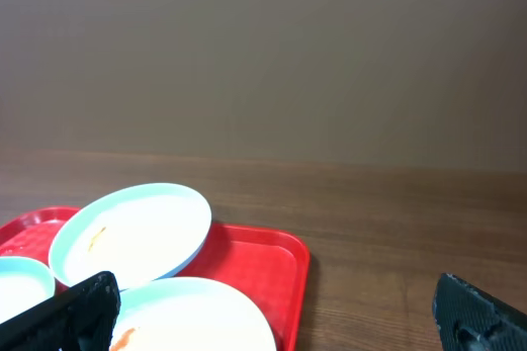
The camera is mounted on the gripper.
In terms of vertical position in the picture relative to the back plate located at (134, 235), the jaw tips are further down.
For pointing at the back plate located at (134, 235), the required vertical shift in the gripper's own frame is down.
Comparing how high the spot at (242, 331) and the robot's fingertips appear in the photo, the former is lower.
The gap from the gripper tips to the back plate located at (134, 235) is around 14.8 inches.
